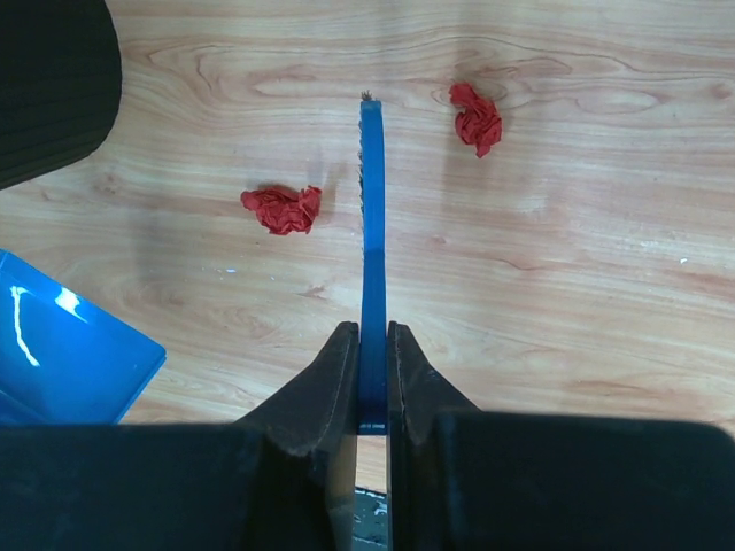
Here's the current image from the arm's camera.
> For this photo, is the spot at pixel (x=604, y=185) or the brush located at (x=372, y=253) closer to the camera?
the brush located at (x=372, y=253)
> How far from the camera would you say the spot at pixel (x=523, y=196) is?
about 32.1 cm
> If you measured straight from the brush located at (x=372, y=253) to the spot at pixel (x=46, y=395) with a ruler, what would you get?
about 30.2 cm
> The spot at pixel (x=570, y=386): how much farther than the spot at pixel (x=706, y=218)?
about 7.1 cm
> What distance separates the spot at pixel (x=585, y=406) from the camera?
about 37.1 cm
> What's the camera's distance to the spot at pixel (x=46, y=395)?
about 32.9 cm
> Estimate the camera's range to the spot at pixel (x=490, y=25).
about 28.7 cm
